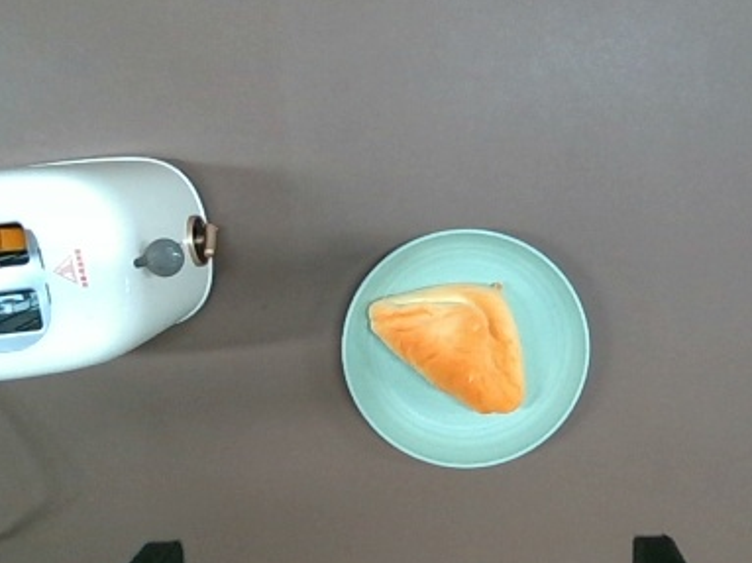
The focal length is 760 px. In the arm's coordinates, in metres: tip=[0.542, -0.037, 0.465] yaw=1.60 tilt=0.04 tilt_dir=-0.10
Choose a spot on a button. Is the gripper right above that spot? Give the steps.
Button: at (161, 257)
Where the gripper would land: (457, 240)
Error right in the picture ≈ -0.182 m
Error up in the picture ≈ 0.012 m (measured in the arm's xy plane; from this camera angle, the point appears below the landing spot)
Picture right, in the arm's axes = (cos(yaw), sin(yaw)) = (cos(1.60), sin(1.60)) = (-0.029, 1.000)
Picture up, in the arm's axes = (-sin(yaw), cos(yaw)) = (-1.000, -0.029)
Move = error right × picture right + error up × picture up = -0.182 × (-0.029, 1.000) + 0.012 × (-1.000, -0.029) = (-0.007, -0.182) m
New position = tip + move = (0.542, -0.037) + (-0.007, -0.182) = (0.535, -0.219) m
Length of the move = √((-0.007)² + (-0.182)²) = 0.182 m
Lined up (within 0.02 m)? 0.182 ≥ 0.02, so no
